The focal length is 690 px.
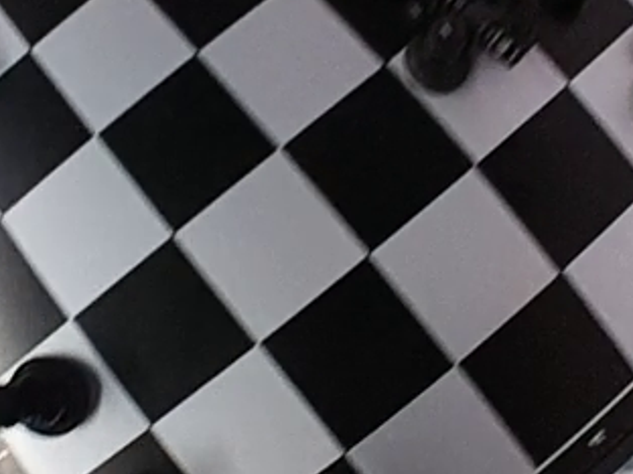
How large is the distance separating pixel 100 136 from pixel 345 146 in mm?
58

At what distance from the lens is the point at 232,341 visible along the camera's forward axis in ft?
0.50

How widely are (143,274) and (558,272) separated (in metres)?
0.10

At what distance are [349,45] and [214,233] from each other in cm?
5.5

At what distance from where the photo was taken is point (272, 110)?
0.522ft

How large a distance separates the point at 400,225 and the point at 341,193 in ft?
0.05

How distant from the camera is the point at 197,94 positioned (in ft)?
0.53

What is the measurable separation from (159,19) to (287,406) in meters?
0.10

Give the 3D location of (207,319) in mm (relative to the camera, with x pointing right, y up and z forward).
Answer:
(-24, -18, 154)

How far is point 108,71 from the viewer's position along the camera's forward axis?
0.16 meters

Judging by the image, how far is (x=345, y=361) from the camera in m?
0.15

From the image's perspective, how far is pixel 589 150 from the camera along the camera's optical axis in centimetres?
15.7

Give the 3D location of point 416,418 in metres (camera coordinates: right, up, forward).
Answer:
(0.023, -0.040, 0.150)

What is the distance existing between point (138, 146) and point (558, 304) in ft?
0.34

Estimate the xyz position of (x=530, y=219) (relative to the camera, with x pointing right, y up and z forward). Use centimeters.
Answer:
(4.9, 0.4, 15.5)

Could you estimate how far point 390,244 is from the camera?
0.15 metres

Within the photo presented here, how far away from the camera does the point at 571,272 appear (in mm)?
153

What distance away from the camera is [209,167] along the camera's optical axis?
15.8cm
